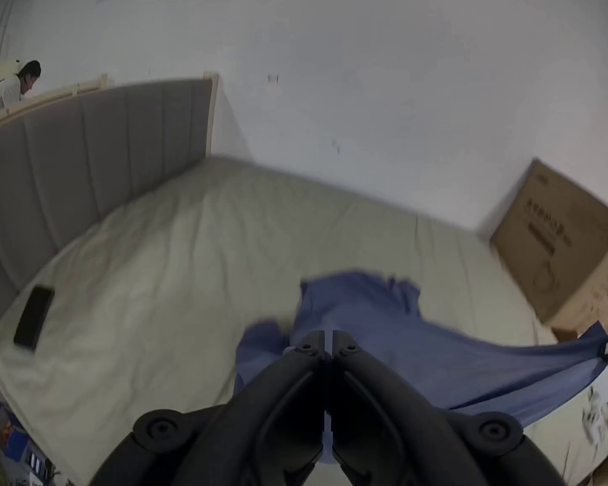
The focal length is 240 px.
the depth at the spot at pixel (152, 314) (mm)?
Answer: Depth: 387 millimetres.
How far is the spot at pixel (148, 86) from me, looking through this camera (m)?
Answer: Close to 0.505 metres.
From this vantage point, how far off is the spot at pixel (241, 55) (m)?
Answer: Close to 0.748 metres.
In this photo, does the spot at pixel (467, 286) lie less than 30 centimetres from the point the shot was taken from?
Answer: no
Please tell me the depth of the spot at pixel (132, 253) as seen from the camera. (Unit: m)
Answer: Approximately 0.490 metres.
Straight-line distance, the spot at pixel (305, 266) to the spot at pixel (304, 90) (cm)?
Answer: Just about 68.1 centimetres.
